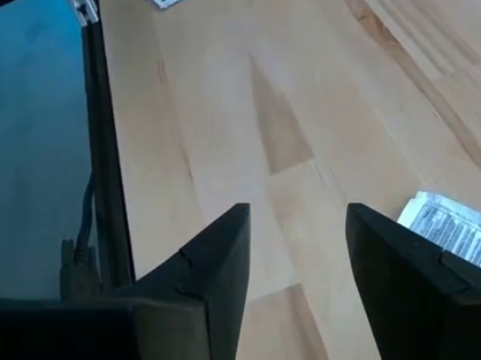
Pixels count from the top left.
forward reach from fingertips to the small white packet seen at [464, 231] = 7.7 cm
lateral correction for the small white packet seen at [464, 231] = right
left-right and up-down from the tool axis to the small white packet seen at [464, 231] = right by 9.5 cm, then down by 5.4 cm
